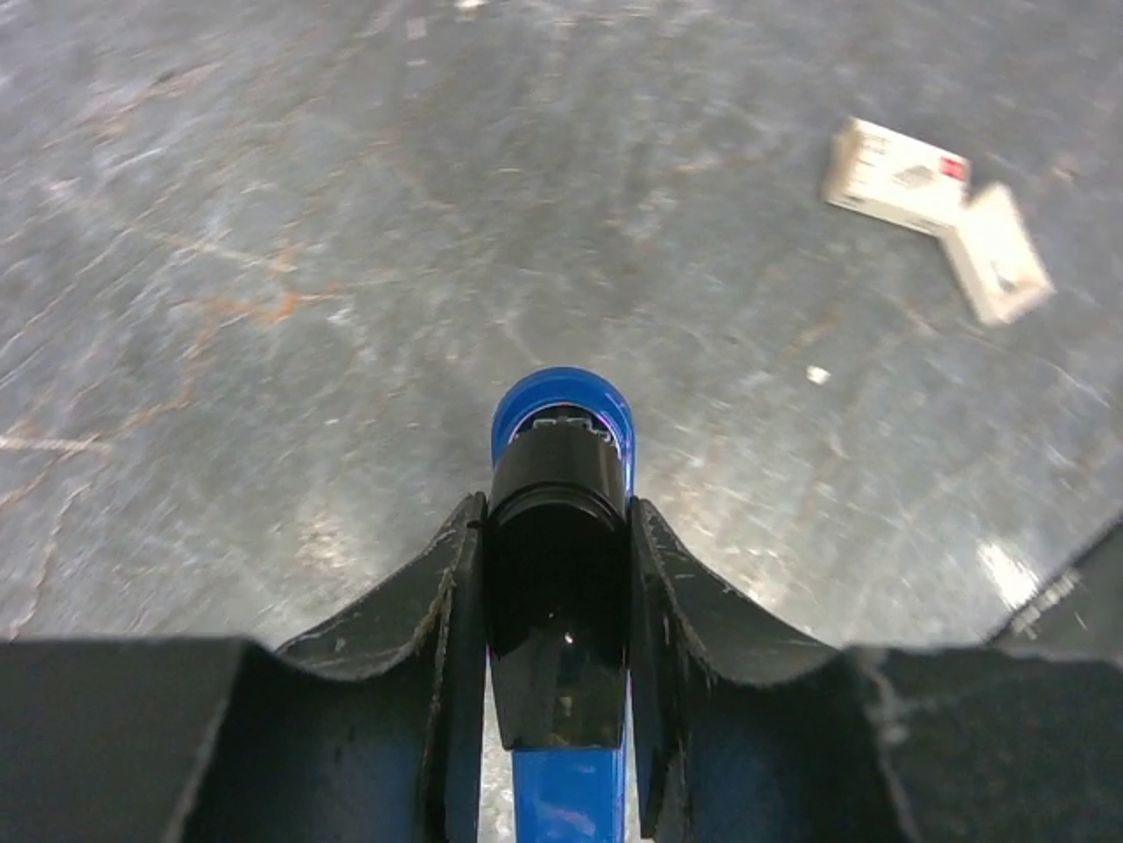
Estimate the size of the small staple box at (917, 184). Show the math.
Real size: about 5.8 cm
Opposite edges: (832, 157), (964, 199)
Size in pixels = sqrt((964 - 832)^2 + (199 - 157)^2) = 139 px
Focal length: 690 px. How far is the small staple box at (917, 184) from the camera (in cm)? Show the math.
Distance from the camera = focal length * real size / size in pixels = 690 * 5.8 / 139 = 28.8 cm
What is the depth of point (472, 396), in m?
0.27
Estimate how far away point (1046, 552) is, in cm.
32.2
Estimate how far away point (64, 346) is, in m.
0.24
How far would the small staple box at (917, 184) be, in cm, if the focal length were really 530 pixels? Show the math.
Distance from the camera = focal length * real size / size in pixels = 530 * 5.8 / 139 = 22.1 cm
